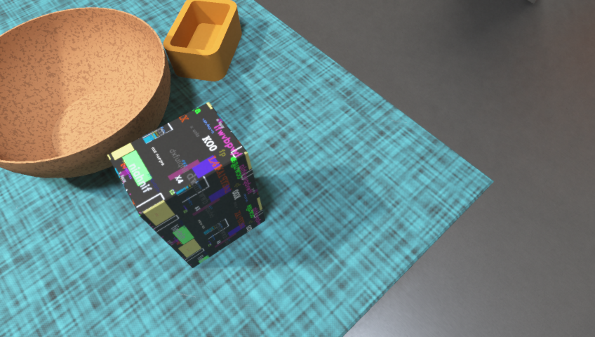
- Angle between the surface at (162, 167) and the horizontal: 0°
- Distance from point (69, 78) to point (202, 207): 246 mm
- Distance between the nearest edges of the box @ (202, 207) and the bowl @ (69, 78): 43 mm
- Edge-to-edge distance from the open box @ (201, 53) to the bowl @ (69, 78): 16 mm
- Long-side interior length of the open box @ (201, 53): 72 mm
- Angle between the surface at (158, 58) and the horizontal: 69°
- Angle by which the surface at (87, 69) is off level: 47°
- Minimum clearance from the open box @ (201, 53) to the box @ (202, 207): 124 mm
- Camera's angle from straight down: 30°
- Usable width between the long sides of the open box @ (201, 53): 45 mm
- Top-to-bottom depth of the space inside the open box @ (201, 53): 29 mm
